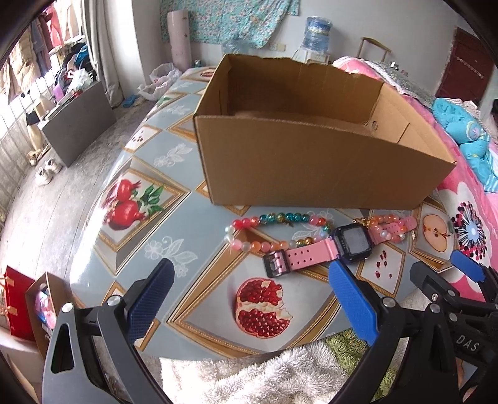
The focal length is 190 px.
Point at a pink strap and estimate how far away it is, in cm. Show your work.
Position in the image: (322, 251)
Edges: (309, 244), (315, 264)
Apparent size = √((315 − 309)² + (264 − 244)²) = 21 px
True size ≈ 2.0 cm
Distance = focal length × true size / apparent size = 190 × 2.0 / 21 = 18.1 cm
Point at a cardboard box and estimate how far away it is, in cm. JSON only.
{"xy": [288, 132], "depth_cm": 12.5}
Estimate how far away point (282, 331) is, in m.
0.15
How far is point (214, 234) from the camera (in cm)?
19.6
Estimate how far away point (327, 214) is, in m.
0.21
